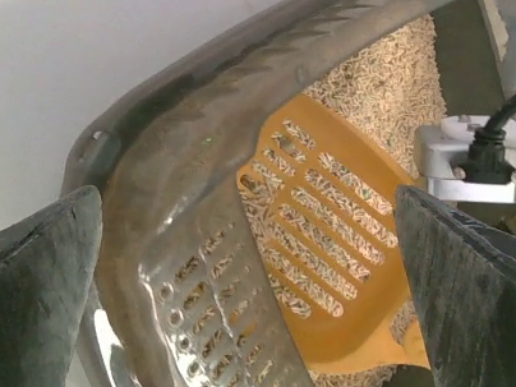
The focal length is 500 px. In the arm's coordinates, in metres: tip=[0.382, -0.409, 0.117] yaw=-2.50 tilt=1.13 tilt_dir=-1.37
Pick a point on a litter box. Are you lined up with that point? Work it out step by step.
Litter box: pixel (187, 349)
Spot straight below the gripper: (200, 196)
Offset right in the image ≈ 0.000 m
Offset up in the image ≈ -0.052 m
Image right, in the arm's axes = (cos(yaw), sin(yaw)) = (cos(-2.50), sin(-2.50)) = (-0.801, -0.598)
Image up, in the arm's axes = (-sin(yaw), cos(yaw)) = (0.598, -0.801)
Move = offset right × image right + offset up × image up = 0.000 × (-0.801, -0.598) + (-0.052) × (0.598, -0.801) = (-0.031, 0.042) m
Target = tip + move = (0.382, -0.409) + (-0.031, 0.042) = (0.351, -0.367) m
Length of the move = √((-0.031)² + 0.042²) = 0.052 m
Lined up (within 0.02 m)? 0.052 ≥ 0.02, so no
